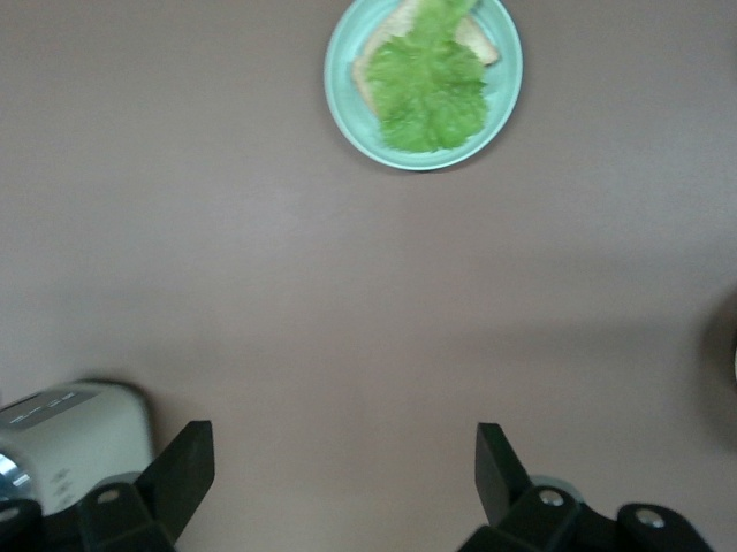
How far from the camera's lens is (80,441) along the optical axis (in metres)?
0.452

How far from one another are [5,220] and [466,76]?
581 millimetres

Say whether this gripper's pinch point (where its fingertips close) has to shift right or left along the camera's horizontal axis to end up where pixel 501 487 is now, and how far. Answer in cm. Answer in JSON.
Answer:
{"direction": "right", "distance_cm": 4.5}

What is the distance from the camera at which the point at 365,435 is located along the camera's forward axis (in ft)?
1.726

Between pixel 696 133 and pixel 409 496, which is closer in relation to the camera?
pixel 696 133

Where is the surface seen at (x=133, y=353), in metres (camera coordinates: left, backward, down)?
(0.300, -0.556, 0.091)

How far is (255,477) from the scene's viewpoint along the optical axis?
0.553 meters

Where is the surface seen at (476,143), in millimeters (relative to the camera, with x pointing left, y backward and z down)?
(-107, -458, -142)

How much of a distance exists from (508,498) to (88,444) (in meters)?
0.491

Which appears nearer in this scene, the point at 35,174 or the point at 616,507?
the point at 616,507

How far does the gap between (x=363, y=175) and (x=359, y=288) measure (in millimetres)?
126

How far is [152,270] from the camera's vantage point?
53.9cm

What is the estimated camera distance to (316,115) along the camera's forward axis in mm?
492

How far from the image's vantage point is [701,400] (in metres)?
0.473

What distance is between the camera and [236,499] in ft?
1.837

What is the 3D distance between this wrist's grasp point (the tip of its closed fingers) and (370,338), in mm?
349

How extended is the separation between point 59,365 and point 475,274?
53.6 cm

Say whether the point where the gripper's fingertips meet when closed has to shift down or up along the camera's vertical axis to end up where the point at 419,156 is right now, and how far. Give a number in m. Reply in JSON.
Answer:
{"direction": "up", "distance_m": 0.194}

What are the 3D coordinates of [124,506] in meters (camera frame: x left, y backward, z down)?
(0.058, -0.104, 0.053)

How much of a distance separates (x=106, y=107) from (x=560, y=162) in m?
0.520

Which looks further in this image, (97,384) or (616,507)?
(97,384)

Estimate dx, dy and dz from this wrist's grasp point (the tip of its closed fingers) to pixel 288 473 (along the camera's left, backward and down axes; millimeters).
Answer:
(92, -382, 174)

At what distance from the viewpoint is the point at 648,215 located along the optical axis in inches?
18.06

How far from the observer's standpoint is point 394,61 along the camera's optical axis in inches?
17.30

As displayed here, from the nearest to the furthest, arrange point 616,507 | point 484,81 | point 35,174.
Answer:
1. point 484,81
2. point 616,507
3. point 35,174

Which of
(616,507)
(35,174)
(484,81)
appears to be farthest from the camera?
(35,174)

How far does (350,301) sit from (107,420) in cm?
30.1
